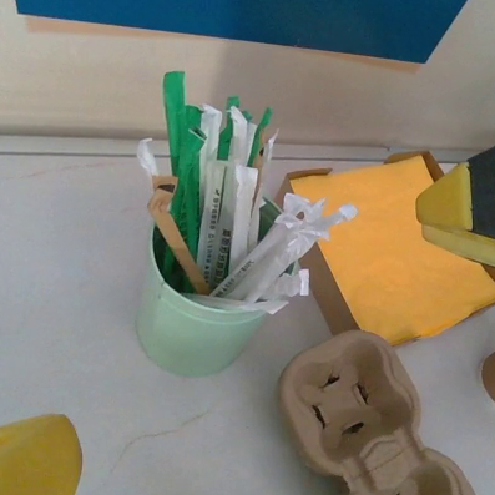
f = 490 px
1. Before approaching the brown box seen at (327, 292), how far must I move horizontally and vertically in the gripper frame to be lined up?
right 0.008 meters and down 0.174 meters
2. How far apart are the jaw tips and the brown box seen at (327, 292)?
0.402 meters
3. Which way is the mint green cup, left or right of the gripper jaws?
left
